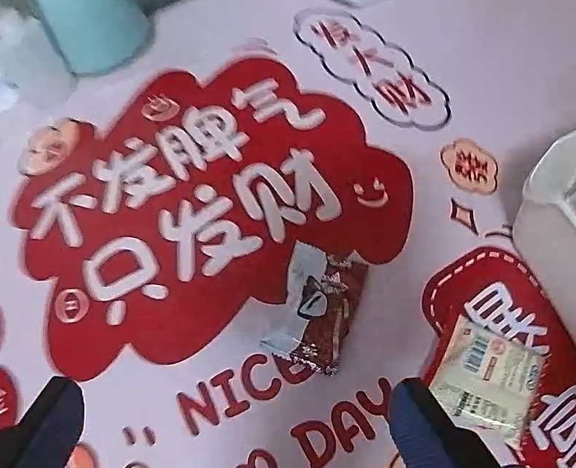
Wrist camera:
Q1. How far into the scene is point (x=561, y=101), counting from the camera?
(1) 391 mm
(2) 230 mm
A1. 1

Q2. Give me the depth of point (x=266, y=368).
(1) 288 mm
(2) 158 mm
(3) 525 mm
(4) 956 mm
A2. 1

Q3. Of point (x=362, y=52) and point (x=390, y=314), which lies nearer to the camera?
(1) point (x=362, y=52)
(2) point (x=390, y=314)
A3. 2

Q4. Let me know whether point (x=276, y=271) is farther from the camera than 190 mm.
(1) No
(2) Yes
A4. 2

Q5. What is the Euclidean distance between point (x=1, y=86) and point (x=266, y=368)?
(1) 442 mm
(2) 666 mm
A5. 1

Q6. What's the distance between point (x=252, y=459) and point (x=390, y=314)?
(1) 135 mm
(2) 398 mm
(3) 231 mm
(4) 78 mm
A6. 1

